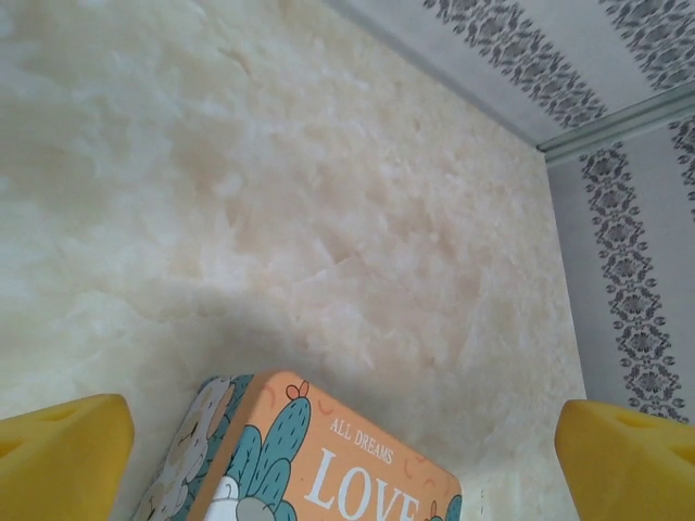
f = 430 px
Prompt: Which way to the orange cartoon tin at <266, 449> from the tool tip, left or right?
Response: Left

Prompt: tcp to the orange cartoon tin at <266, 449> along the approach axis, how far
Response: Approx. 6.8 centimetres

